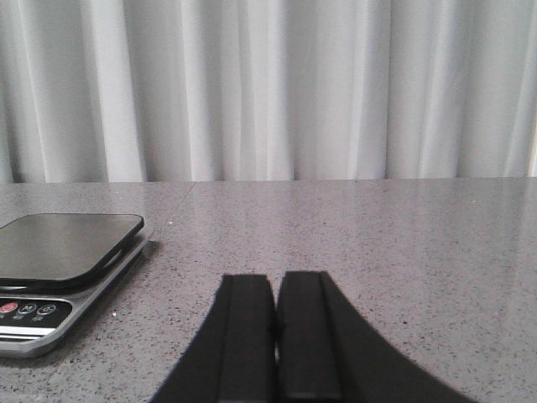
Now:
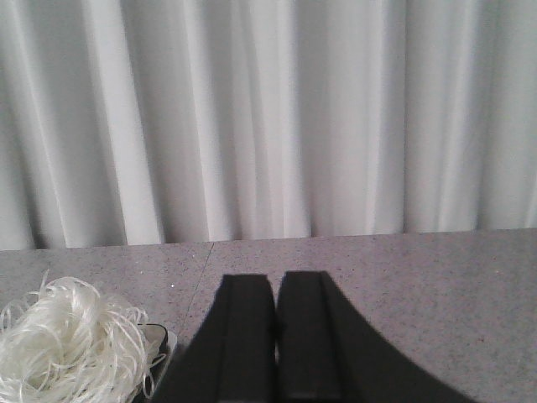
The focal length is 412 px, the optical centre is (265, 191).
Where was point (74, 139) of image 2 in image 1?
[60, 71]
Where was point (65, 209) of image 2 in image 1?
[46, 143]
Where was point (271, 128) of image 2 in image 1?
[258, 69]
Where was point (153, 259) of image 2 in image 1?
[134, 191]
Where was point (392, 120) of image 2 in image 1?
[377, 62]
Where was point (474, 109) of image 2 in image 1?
[456, 55]
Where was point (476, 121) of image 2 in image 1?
[458, 67]
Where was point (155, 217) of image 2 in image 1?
[138, 156]
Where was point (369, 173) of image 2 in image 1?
[353, 117]
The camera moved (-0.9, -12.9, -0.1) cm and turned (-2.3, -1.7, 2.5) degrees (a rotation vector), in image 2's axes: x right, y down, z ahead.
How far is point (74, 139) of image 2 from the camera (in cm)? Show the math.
In image 1: (60, 71)
Lens distortion: small
With the camera's turn undone = (60, 71) rotated by (2.3, 1.7, -2.5) degrees = (67, 64)
Shift in y = 64 - 139 = -75 px
Pixels from centre = 64 - 191 = -127 px
Depth = (focal length · move down - pixels from centre · move ahead) / shift = (412 · (-12.9) - (-127) · (-0.1)) / (-75) = (-5314.8 - 12.7) / (-75) = -5327.5 / (-75) = 71.0 cm
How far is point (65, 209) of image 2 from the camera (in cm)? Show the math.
In image 1: (46, 143)
Lens distortion: small
With the camera's turn undone = (46, 143) rotated by (2.3, 1.7, -2.5) degrees = (58, 136)
Shift in y = 136 - 209 = -73 px
Pixels from centre = 136 - 191 = -55 px
Depth = (focal length · move down - pixels from centre · move ahead) / shift = (412 · (-12.9) - (-55) · (-0.1)) / (-73) = (-5314.8 - 5.5) / (-73) = -5320.3 / (-73) = 72.9 cm
